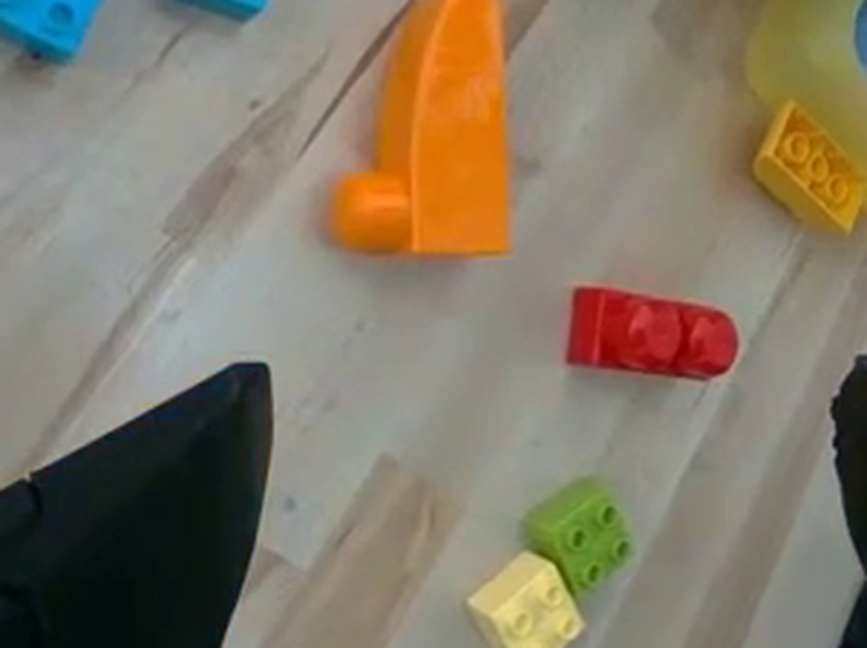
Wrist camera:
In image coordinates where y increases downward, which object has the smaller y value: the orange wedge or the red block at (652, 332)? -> the orange wedge
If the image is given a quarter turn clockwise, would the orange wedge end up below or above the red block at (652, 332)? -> above
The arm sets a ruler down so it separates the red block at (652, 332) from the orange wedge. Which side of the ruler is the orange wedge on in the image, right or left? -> left
